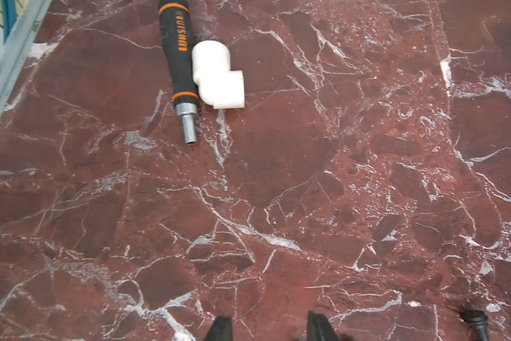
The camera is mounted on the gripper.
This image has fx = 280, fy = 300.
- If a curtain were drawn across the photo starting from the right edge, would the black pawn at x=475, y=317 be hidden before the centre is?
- Yes
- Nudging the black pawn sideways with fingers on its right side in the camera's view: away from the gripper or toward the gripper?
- Toward the gripper
